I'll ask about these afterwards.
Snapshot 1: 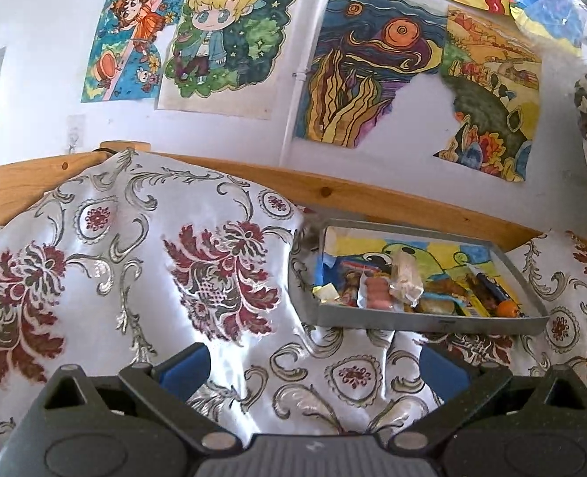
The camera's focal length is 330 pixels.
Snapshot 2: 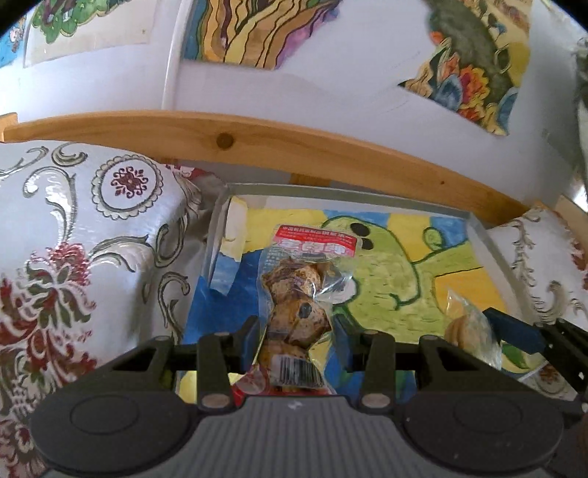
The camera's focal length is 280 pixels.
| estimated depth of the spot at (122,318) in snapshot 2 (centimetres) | 16.1 |
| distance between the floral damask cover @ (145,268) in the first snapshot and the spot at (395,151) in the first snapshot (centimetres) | 52.7 |
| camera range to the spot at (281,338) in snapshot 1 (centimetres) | 37.9 |
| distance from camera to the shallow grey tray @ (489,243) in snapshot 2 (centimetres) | 31.4 |
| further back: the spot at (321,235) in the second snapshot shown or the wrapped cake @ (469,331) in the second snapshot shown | spot at (321,235) in the second snapshot shown |
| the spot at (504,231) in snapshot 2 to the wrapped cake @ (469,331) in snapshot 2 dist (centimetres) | 27.6 |
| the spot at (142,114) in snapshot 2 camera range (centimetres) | 24.2 |
